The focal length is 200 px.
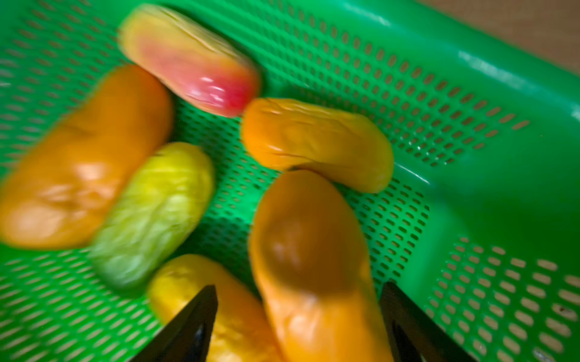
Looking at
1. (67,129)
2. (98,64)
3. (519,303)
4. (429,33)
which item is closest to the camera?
(429,33)

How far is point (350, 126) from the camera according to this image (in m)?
0.135

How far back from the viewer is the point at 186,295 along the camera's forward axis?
132mm

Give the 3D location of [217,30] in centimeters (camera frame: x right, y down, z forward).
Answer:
(-5.8, -10.7, 15.5)

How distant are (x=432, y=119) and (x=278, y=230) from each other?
0.113m

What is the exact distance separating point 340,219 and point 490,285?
0.343ft

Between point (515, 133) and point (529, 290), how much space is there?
0.083 meters

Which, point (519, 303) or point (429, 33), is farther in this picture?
point (519, 303)

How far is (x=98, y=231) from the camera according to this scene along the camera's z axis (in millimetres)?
145

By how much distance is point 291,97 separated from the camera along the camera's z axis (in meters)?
0.179

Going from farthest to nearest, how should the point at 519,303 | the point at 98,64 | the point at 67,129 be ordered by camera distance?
the point at 98,64
the point at 67,129
the point at 519,303

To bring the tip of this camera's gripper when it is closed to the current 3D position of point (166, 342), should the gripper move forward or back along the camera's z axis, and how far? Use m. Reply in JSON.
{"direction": "back", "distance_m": 0.028}

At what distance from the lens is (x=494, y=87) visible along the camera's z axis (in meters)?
0.091

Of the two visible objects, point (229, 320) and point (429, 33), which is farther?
point (229, 320)

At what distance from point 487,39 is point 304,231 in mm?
114

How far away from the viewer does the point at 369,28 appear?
3.88 inches

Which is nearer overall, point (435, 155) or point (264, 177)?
point (435, 155)

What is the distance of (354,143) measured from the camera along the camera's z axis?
0.436 ft

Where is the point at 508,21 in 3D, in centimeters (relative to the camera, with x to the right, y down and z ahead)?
(20.0, -13.7, 18.8)

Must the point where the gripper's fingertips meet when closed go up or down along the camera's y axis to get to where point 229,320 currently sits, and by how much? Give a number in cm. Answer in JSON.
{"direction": "down", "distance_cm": 3.3}

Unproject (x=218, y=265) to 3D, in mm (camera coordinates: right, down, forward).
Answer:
(-57, 62, 156)

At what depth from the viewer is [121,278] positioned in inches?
5.62

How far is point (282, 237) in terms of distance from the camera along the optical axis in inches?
4.44

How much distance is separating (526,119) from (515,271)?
3.37 inches

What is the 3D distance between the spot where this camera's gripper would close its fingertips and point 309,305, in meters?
0.016

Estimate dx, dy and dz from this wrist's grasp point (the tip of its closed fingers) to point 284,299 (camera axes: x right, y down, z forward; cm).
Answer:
(-0.6, 0.9, 1.2)

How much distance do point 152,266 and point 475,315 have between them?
220mm
